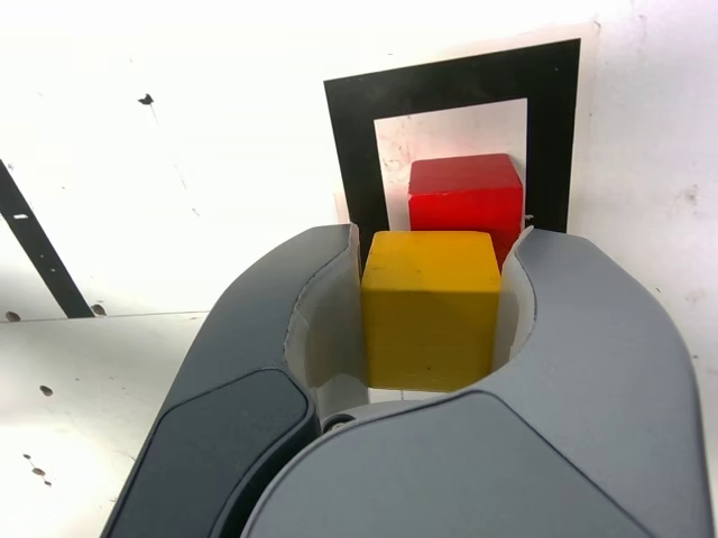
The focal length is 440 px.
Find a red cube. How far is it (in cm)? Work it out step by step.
Pixel: (466, 200)
Opposite edges: (408, 209), (524, 209)
Size in the image = 524 − 408 = 116 px
Actual size ≈ 4.0 cm
Distance = focal length × actual size / size in the image = 440 × 4.0 / 116 = 15.2 cm
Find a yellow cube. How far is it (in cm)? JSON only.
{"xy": [431, 307], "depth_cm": 12.3}
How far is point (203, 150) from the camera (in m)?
0.200
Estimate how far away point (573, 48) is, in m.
0.160
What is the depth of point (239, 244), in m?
0.224
